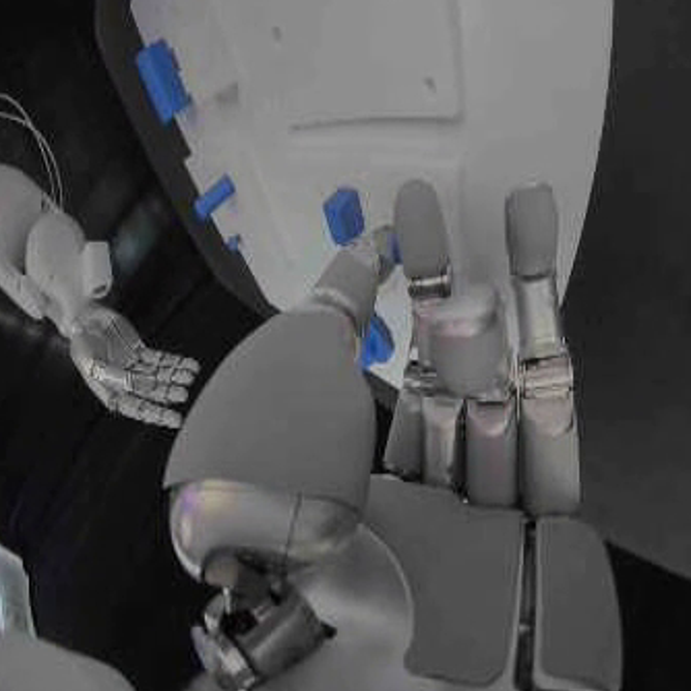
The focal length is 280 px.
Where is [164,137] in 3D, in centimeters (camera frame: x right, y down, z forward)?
(-28.7, -24.8, 33.9)

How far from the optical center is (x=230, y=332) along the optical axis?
3.504ft

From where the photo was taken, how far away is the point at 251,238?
0.912 feet

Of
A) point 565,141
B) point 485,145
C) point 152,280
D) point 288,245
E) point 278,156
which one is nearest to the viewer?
point 565,141

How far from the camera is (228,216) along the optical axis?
0.912 feet

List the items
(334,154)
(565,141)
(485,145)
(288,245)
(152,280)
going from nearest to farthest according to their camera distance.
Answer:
(565,141) < (485,145) < (334,154) < (288,245) < (152,280)

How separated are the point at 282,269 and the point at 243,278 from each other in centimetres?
22.1

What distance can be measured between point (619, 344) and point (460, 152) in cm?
11.1

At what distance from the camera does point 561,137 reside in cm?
6.7

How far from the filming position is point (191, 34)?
0.118m

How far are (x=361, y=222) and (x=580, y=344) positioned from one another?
133 mm

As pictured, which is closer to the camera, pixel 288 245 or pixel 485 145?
pixel 485 145

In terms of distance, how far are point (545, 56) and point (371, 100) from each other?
68 millimetres

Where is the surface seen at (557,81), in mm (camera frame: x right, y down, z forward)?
(66, -67, 57)

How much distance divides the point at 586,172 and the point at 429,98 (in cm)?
6.2

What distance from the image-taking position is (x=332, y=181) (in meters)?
0.149

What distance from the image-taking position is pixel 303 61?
104mm

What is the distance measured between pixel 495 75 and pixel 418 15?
0.031 meters

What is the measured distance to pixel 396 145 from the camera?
113mm

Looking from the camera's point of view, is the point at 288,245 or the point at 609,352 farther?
the point at 288,245

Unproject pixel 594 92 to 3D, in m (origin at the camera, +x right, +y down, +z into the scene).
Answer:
(0.076, -0.062, 0.050)

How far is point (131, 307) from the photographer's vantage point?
3.618ft

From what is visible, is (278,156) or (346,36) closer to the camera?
(346,36)
